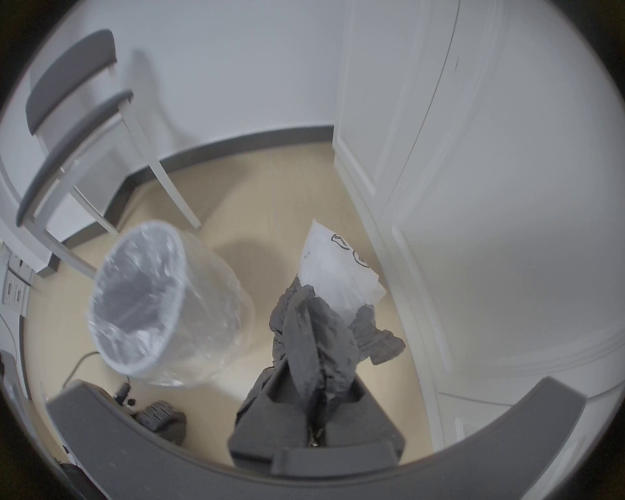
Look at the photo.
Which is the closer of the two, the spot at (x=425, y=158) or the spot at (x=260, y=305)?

The spot at (x=425, y=158).

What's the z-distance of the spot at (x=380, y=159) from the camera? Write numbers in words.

Thirty-three centimetres.

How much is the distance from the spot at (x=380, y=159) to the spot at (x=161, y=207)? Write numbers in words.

Eighty-two centimetres.

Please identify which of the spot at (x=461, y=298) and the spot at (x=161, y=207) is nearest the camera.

The spot at (x=461, y=298).

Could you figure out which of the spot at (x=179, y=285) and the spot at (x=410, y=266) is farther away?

The spot at (x=410, y=266).

